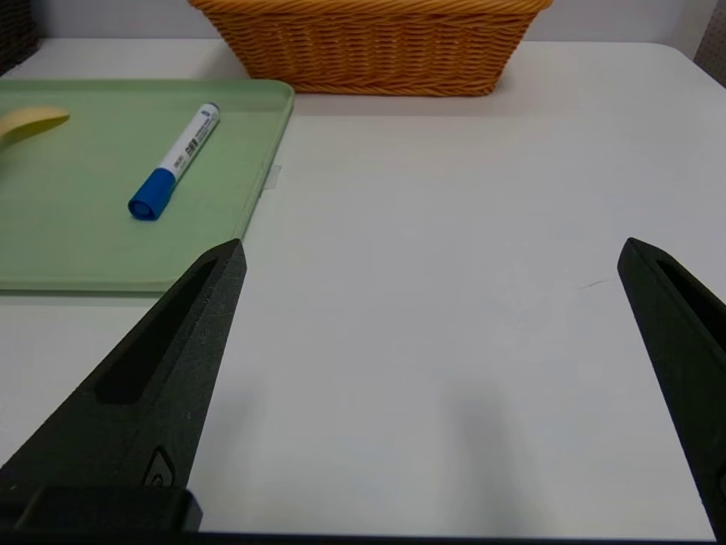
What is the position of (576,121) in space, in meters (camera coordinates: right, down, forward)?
(0.182, -0.129, 0.408)

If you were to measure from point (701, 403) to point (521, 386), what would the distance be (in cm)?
13.8

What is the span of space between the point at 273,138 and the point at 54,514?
1.138 feet

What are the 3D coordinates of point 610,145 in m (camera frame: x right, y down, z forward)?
(0.195, -0.100, 0.375)

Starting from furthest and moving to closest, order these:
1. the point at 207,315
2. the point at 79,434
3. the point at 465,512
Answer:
1. the point at 465,512
2. the point at 207,315
3. the point at 79,434

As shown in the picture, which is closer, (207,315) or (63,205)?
(207,315)

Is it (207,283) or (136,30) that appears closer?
(207,283)

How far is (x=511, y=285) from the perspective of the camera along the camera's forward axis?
0.26 meters

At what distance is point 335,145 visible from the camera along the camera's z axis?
0.38 m

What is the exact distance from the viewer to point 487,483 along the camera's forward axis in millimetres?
184

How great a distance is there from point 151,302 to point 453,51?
0.31m

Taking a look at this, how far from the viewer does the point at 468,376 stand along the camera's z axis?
0.725 feet

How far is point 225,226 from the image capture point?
12.05 inches

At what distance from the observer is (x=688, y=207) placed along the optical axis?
0.31 m

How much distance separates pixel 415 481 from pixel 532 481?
0.04m

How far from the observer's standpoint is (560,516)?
0.17 m

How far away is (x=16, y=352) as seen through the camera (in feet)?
0.79

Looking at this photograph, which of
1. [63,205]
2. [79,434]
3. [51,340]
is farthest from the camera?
[63,205]

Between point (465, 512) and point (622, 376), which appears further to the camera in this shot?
point (622, 376)

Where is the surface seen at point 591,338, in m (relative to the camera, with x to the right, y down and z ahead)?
(0.112, 0.032, 0.234)

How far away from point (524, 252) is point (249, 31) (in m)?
0.29

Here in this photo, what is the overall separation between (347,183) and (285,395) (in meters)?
0.17

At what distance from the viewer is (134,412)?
7.1 cm
